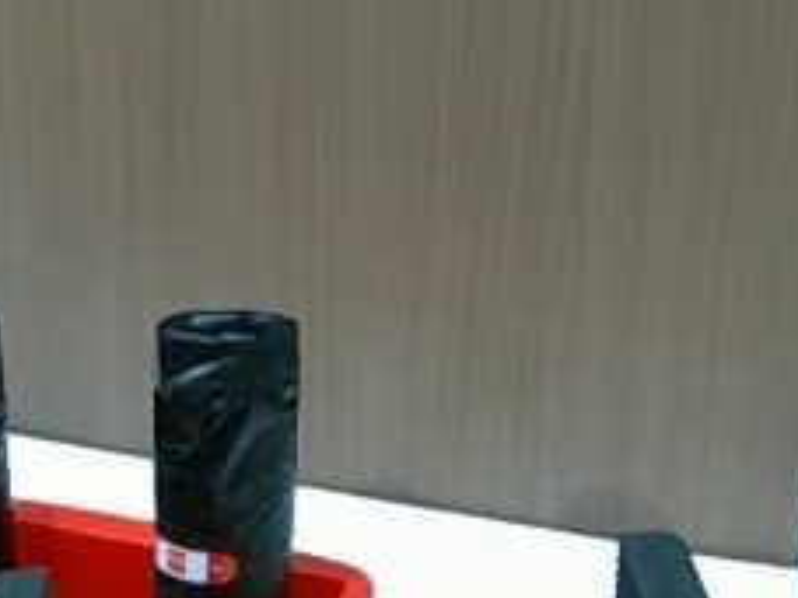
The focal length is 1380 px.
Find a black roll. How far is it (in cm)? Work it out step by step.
Position in the image: (222, 361)
Endpoints: (159, 559), (285, 559)
Size in the image = 285 - 159 = 126 px
Real size: about 4.0 cm
Distance = focal length * real size / size in the image = 1380 * 4.0 / 126 = 43.8 cm
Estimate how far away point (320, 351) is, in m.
0.634
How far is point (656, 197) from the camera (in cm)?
56.3
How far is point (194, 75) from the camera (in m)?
0.611
